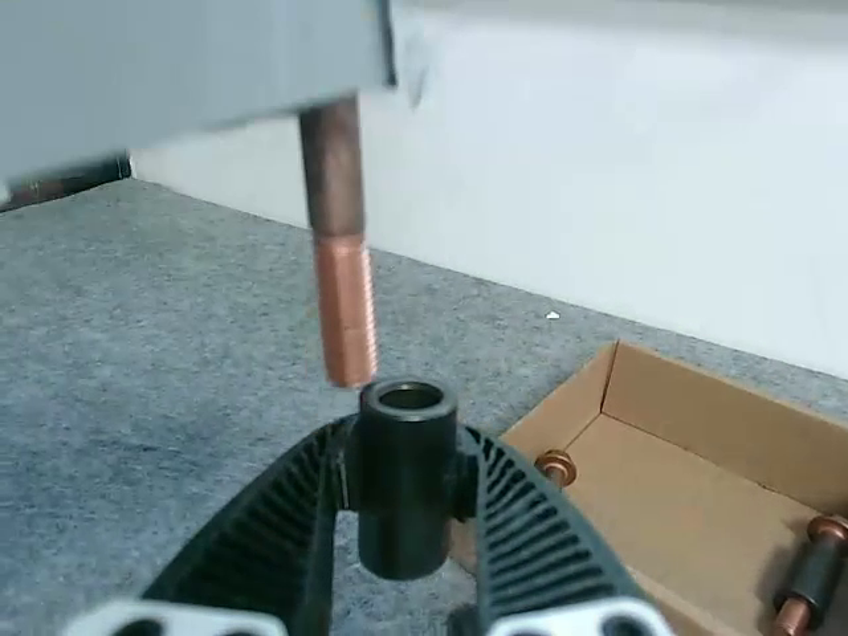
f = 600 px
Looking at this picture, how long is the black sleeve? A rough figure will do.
4 centimetres.

